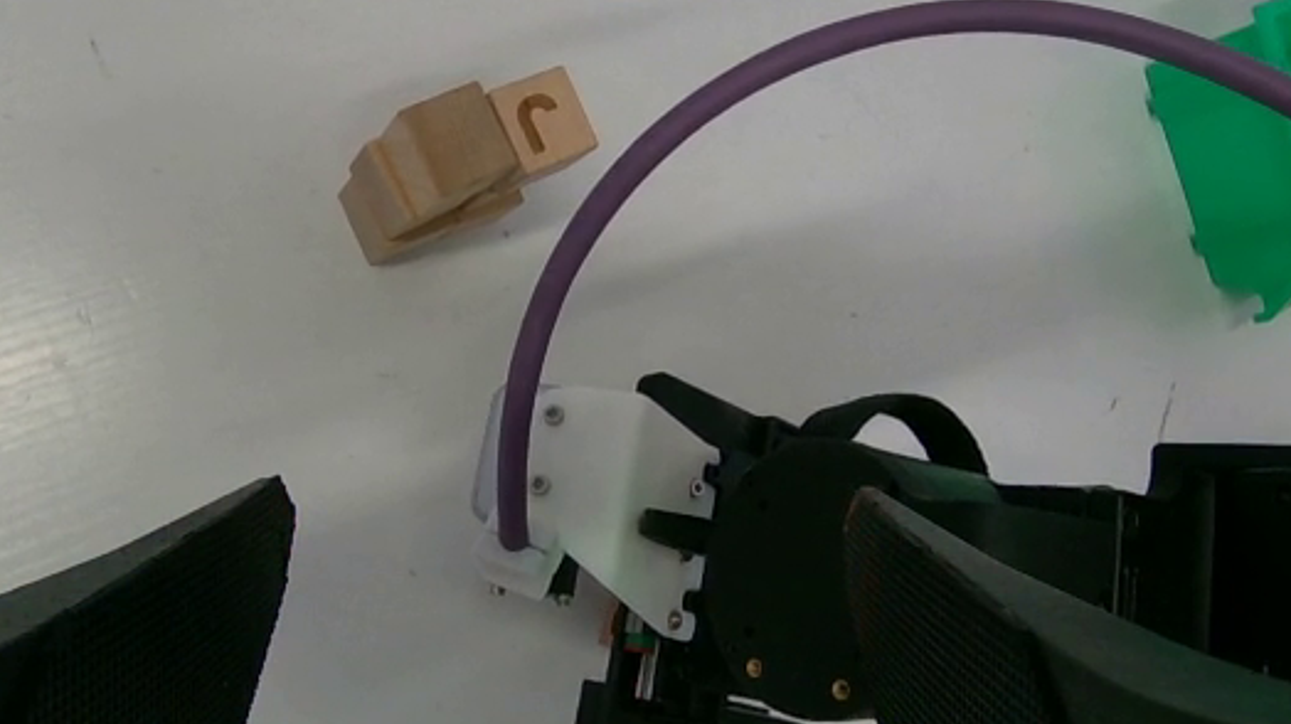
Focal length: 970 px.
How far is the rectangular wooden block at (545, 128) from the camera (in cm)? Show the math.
Physical size ≈ 3.0 cm
Edges: (527, 79), (560, 166)
Apparent size = √((560 − 527)² + (166 − 79)²) = 93 px
Distance = focal length × physical size / apparent size = 970 × 3.0 / 93 = 31.3 cm
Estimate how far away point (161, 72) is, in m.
0.35
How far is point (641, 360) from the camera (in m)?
0.43
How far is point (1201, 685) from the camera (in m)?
0.07
